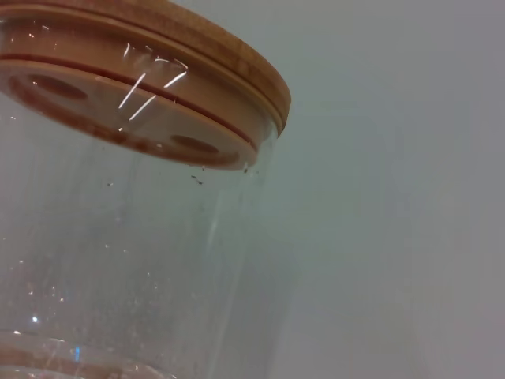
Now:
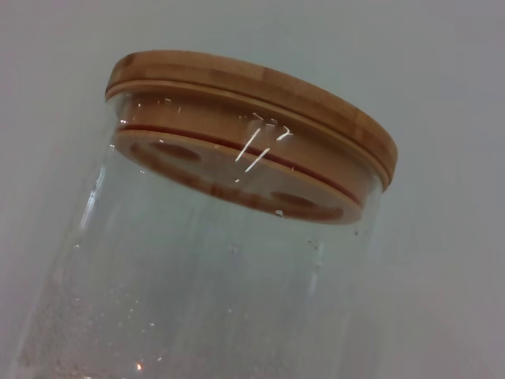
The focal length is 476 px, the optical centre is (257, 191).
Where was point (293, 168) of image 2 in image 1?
[175, 101]
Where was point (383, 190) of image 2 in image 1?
[278, 134]
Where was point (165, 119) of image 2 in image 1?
[39, 46]
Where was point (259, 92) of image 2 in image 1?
[134, 17]
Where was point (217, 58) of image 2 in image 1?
out of view
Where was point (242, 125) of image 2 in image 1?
[120, 53]
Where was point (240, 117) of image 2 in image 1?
[117, 44]
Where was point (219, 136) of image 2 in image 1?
[96, 64]
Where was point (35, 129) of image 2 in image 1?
out of view
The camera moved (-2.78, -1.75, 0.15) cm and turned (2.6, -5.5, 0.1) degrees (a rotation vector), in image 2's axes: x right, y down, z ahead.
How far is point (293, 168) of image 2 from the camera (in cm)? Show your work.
In image 1: (175, 101)
Lens distortion: small
With the camera's turn undone = (175, 101) rotated by (-2.6, 5.5, -0.1) degrees = (222, 124)
Disparity in x = 222 - 293 = -71 px
Pixels from centre = 222 - 257 = -35 px
Depth = (focal length × move right - pixels from centre × move ahead) / disparity = (476 × (-2.78) - (-35) × 0.15) / (-71) = (-1323.28 - (-5.25)) / (-71) = -1318.03 / (-71) = 18.6 cm
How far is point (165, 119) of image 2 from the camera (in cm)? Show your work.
In image 1: (39, 46)
Lens distortion: small
With the camera's turn undone = (39, 46) rotated by (-2.6, 5.5, -0.1) degrees = (94, 75)
Disparity in x = 94 - 165 = -71 px
Pixels from centre = 94 - 257 = -163 px
Depth = (focal length × move right - pixels from centre × move ahead) / disparity = (476 × (-2.78) - (-163) × 0.15) / (-71) = (-1323.28 - (-24.45)) / (-71) = -1298.83 / (-71) = 18.3 cm
